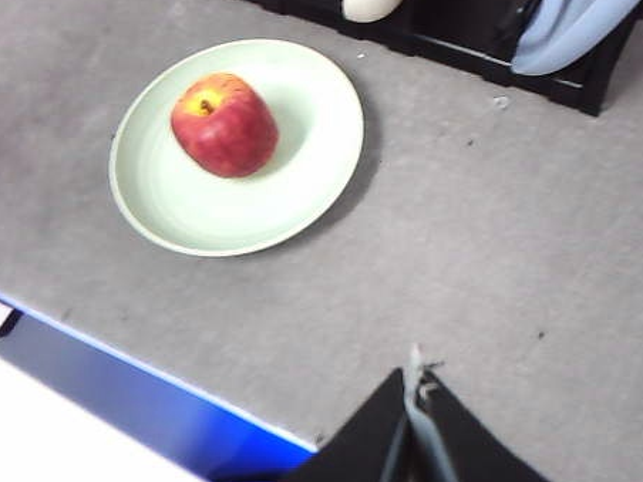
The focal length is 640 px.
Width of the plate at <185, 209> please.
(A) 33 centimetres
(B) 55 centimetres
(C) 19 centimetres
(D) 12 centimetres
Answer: (C) 19 centimetres
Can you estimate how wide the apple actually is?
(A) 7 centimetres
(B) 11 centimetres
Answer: (A) 7 centimetres
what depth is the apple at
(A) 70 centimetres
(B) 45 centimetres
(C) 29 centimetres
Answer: (B) 45 centimetres
